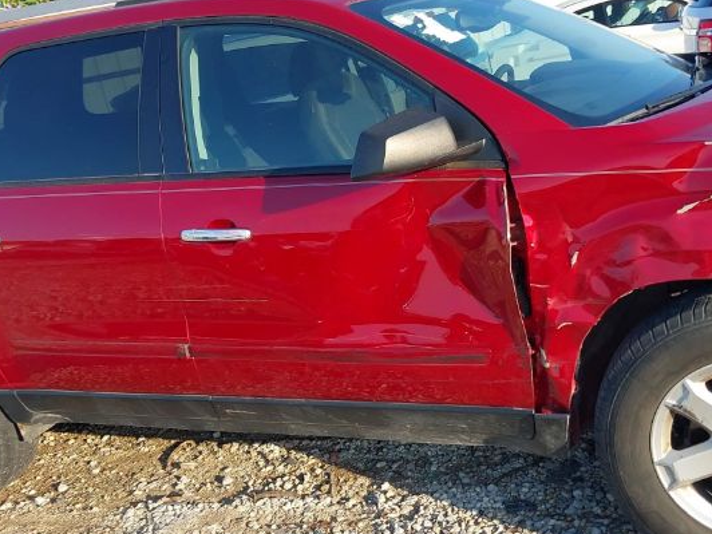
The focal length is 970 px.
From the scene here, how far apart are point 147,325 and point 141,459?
112 cm

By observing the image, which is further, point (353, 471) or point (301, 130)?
point (353, 471)

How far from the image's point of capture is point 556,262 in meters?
2.63

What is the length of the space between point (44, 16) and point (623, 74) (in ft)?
7.87

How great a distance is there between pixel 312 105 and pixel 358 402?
97 cm

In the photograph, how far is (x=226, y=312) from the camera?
3.19 metres

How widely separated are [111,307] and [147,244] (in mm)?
330

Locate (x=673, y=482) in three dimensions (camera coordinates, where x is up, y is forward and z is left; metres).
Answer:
(-0.59, 2.65, -0.87)

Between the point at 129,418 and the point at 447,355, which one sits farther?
the point at 129,418

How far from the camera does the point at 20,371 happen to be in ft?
12.5

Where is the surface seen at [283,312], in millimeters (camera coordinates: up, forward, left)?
(-144, 3085, 231)

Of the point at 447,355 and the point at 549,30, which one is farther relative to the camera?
the point at 549,30

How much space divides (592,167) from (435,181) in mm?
444

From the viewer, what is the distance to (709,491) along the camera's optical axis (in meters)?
2.74

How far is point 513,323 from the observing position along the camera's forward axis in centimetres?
275

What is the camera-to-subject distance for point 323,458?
394 centimetres

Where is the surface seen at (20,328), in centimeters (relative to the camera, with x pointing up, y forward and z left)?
(-23, 369, 126)

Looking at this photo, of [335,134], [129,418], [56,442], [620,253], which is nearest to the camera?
[620,253]

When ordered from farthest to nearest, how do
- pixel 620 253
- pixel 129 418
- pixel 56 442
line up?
pixel 56 442
pixel 129 418
pixel 620 253

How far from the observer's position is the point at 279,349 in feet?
10.4

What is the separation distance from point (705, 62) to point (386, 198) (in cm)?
156

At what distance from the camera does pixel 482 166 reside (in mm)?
2707

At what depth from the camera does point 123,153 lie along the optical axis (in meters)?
3.35
